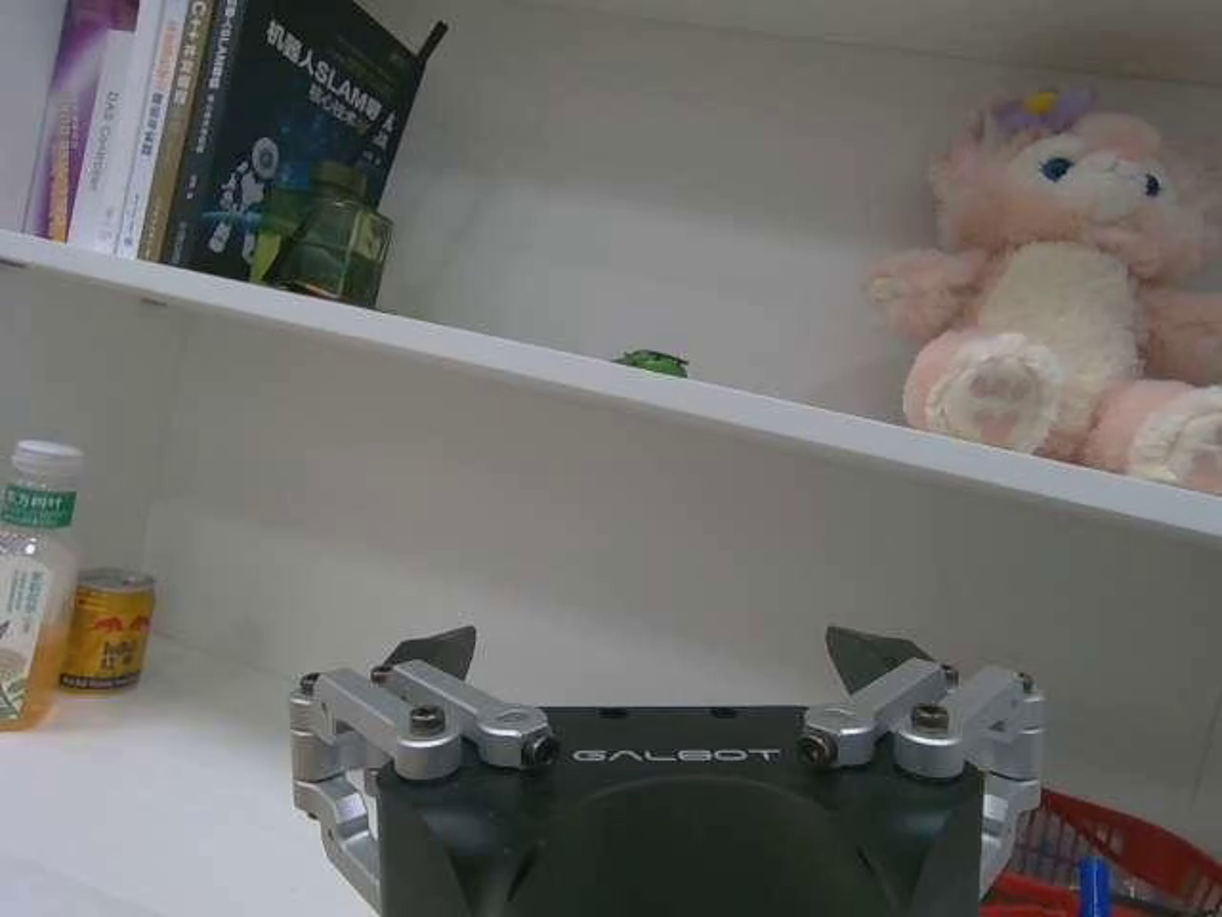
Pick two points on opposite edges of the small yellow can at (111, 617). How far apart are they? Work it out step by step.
Real span ≈ 9.8 cm
Edges: (98, 690), (121, 570)
Span in pixels = √((121 - 98)² + (690 - 570)²) = 122 px
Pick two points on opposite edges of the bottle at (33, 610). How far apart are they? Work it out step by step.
Real span ≈ 20.6 cm
Edges: (26, 726), (44, 442)
Span in pixels = √((44 - 26)² + (726 - 442)²) = 285 px
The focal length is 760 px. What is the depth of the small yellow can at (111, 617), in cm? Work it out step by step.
Distance from the camera = focal length × real span / span in pixels = 760 × 9.8 / 122 = 61.0 cm
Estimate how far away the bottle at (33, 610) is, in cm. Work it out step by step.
Distance from the camera = focal length × real span / span in pixels = 760 × 20.6 / 285 = 54.9 cm
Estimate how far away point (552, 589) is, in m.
0.675
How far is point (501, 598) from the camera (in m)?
0.685
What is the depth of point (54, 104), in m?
0.570
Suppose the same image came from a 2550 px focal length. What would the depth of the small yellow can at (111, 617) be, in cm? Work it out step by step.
Distance from the camera = focal length × real span / span in pixels = 2550 × 9.8 / 122 = 204.8 cm
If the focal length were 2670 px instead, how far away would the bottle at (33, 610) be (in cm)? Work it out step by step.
Distance from the camera = focal length × real span / span in pixels = 2670 × 20.6 / 285 = 193.0 cm
